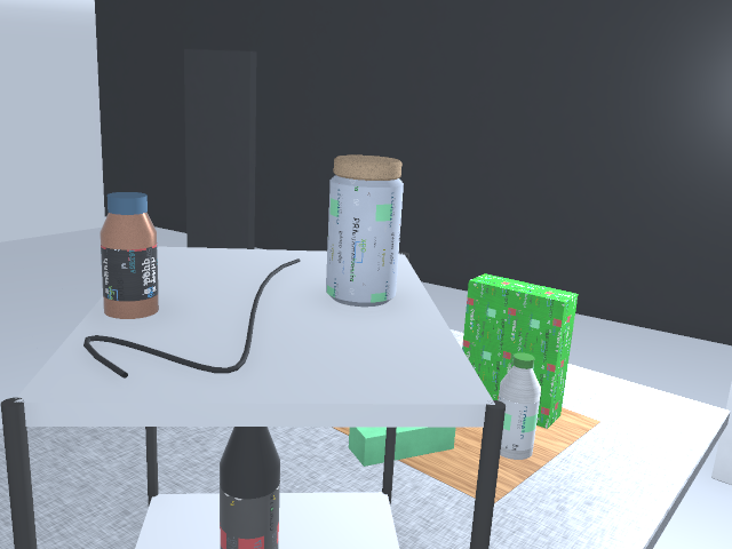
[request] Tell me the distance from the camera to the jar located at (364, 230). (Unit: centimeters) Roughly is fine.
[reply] About 60 centimeters.
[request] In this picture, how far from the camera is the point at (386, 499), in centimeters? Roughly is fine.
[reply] The point at (386, 499) sits about 90 centimeters away.
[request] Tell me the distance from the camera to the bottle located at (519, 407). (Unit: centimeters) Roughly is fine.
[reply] Maybe 101 centimeters.
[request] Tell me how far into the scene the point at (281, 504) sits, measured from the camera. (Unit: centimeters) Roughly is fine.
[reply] Somewhere near 87 centimeters.
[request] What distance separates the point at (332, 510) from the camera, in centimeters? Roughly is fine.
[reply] Maybe 87 centimeters.
